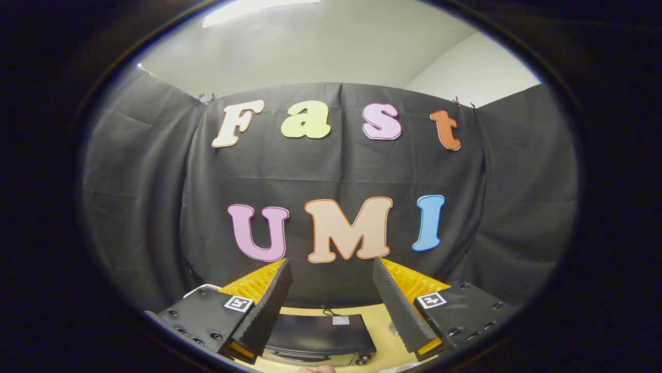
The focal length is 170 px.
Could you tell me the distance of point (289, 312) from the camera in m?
0.63

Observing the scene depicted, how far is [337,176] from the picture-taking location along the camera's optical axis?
66.8 cm

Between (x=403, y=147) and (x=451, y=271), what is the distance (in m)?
0.83

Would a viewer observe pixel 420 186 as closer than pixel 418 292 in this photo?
No

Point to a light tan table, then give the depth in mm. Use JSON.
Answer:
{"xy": [380, 316], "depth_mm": 558}

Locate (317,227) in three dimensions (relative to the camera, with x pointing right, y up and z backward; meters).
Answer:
(-0.068, -0.155, -0.648)

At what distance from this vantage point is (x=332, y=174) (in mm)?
669

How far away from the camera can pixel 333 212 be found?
0.65 metres

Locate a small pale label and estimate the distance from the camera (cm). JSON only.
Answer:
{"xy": [340, 320], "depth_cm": 48.7}

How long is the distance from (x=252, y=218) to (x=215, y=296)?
0.67 metres

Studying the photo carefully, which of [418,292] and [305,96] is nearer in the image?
[418,292]

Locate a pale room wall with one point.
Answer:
(331, 46)

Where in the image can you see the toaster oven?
(320, 334)

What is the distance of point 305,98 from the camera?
712 mm

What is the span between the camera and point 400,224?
2.189 feet

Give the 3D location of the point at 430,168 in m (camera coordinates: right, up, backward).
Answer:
(0.449, 0.135, -0.701)

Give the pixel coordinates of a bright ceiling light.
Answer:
(248, 8)

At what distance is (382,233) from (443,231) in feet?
1.10

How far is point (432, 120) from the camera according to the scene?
731 mm

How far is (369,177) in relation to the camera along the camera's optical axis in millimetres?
676

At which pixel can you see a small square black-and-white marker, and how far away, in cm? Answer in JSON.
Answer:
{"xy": [238, 303], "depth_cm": 5.7}

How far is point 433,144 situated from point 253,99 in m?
0.99
